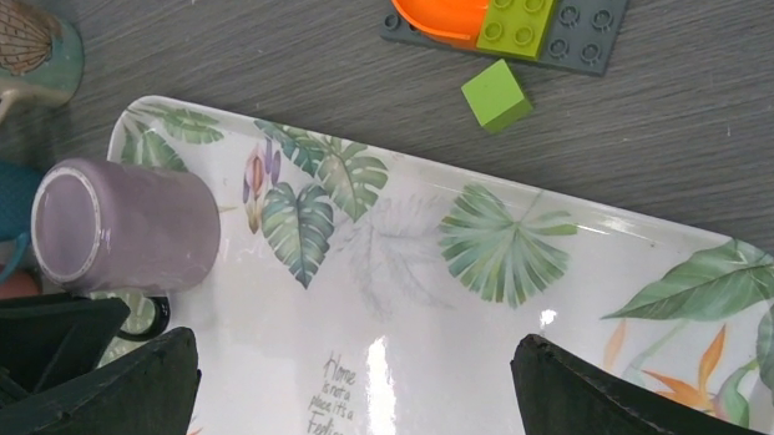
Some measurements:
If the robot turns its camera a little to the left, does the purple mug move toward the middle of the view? yes
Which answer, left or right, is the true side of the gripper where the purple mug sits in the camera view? left
